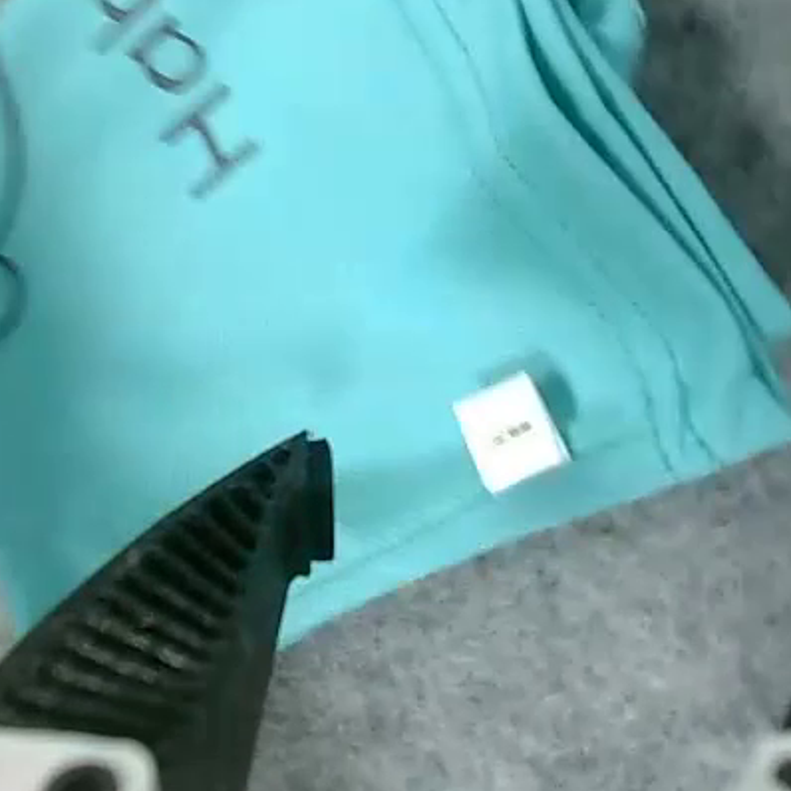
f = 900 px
### Planning a pinch grasp on the little white tag at (511, 432): how wide is it?
17 mm

### Find the depth of the little white tag at (511, 432).
164 mm

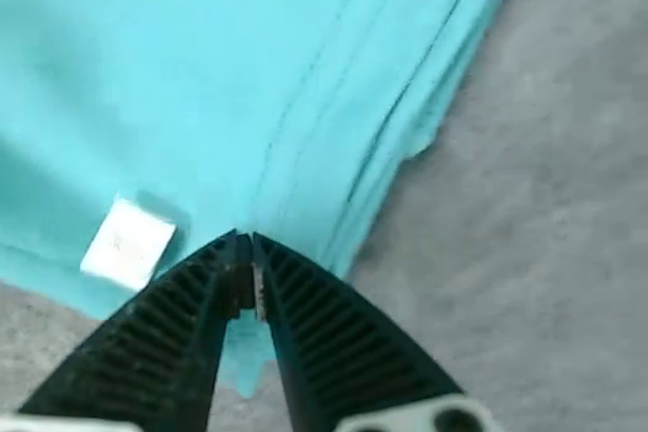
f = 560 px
### Planning a pinch grasp on the small white label at (128, 244): how wide is it?
18 mm

### Find the depth of the small white label at (128, 244).
147 mm

